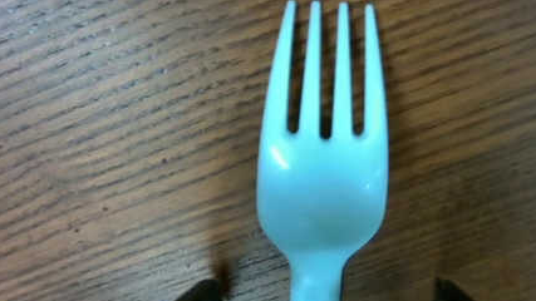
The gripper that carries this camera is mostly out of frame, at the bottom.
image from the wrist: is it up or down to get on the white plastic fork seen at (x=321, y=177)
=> Up.
